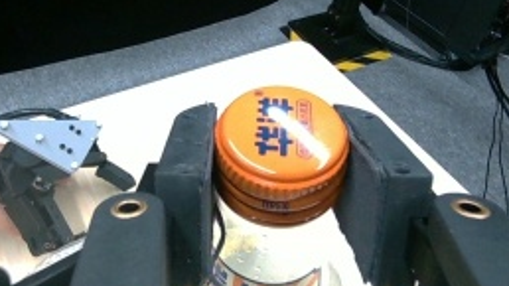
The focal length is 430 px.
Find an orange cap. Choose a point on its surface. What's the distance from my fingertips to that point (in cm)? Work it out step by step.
Where the fingertips would meet: at (269, 135), depth ≈ 11.2 cm
Orange cap: at (281, 131), depth ≈ 8.8 cm
Ahead = object depth − fingertip depth = 8.8 − 11.2 = -2.4 cm
Right of the fingertips ≈ 0.0 cm
Down from the fingertips ≈ -0.2 cm
Straight-line distance = √(ahead² + right² + down²) = √((-2.4)² + 0.0² + (-0.2)²) = 2.4 cm
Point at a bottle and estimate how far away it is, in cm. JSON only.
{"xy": [281, 275], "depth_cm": 9.3}
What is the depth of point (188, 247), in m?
0.078
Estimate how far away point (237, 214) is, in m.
0.086
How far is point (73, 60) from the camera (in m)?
1.414
